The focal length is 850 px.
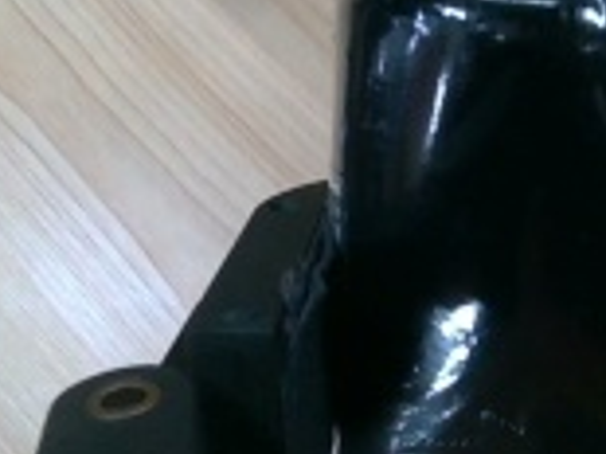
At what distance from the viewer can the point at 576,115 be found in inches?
2.72

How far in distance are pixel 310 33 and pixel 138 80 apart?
1.84 inches

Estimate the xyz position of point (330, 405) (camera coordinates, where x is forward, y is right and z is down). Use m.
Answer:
(0.083, 0.003, 0.017)

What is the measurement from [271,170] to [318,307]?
131 mm

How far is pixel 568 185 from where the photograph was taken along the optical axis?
7.0 centimetres

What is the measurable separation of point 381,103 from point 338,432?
3.3cm

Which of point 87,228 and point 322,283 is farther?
point 87,228

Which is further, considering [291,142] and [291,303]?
[291,142]

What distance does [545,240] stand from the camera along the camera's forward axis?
7.2 centimetres

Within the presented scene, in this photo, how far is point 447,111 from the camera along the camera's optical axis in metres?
0.072

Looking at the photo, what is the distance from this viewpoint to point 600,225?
7.1 centimetres

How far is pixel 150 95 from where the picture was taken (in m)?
0.220

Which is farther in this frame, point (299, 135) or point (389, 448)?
point (299, 135)

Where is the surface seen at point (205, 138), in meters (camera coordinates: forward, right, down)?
(0.215, -0.023, -0.022)

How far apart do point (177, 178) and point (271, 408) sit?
0.494ft

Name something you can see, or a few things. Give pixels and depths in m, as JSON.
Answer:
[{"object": "glossy black wrapped package", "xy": [537, 123], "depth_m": 0.070}]

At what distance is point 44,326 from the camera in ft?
0.767

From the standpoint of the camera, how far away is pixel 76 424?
68 mm
